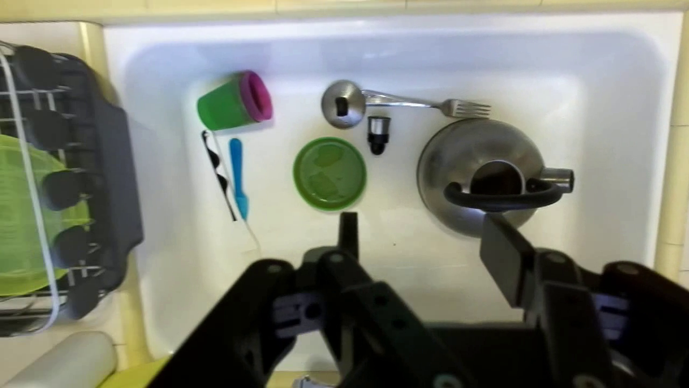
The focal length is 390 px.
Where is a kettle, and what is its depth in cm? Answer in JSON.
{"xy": [447, 166], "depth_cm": 58.2}
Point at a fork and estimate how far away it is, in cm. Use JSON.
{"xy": [415, 102], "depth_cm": 63.7}
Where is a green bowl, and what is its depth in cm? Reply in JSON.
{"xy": [329, 174], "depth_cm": 64.3}
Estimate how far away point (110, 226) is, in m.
0.475
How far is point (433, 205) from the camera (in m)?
0.627
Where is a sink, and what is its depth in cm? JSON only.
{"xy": [398, 279], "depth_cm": 70.2}
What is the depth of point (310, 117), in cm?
65.4
